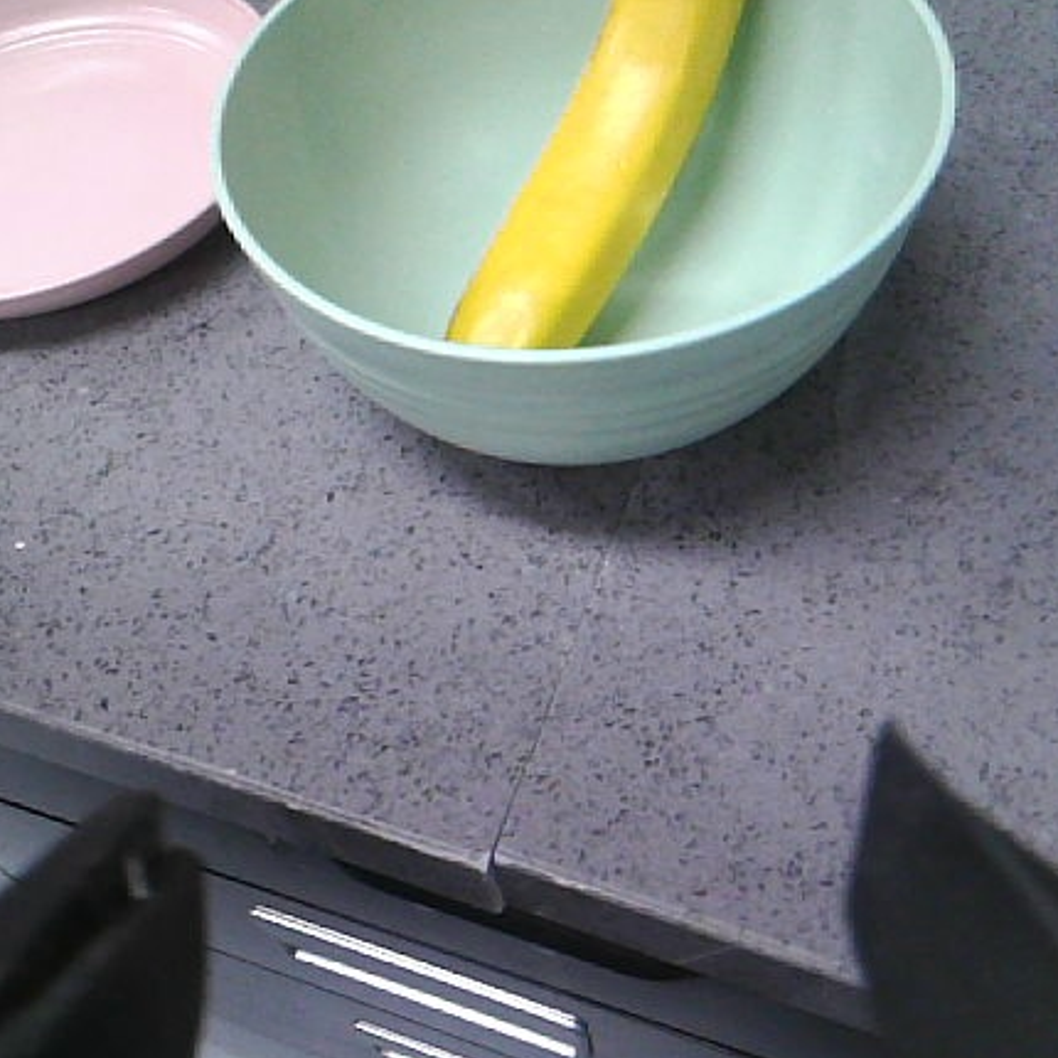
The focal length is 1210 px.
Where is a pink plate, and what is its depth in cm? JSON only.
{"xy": [1, 161], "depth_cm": 47.1}
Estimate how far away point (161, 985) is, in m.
0.102
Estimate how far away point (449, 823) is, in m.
0.313
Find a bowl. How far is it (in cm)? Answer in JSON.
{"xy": [389, 109], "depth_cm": 39.0}
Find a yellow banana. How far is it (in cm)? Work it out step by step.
Position in the image: (604, 178)
Edges: (553, 136), (668, 191)
Span in the image = sqrt((668 - 553)^2 + (191 - 136)^2) = 127 px
Physical span: about 3.8 cm
Distance = focal length * physical span / span in the image = 1210 * 3.8 / 127 = 36.2 cm
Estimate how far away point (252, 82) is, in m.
0.339
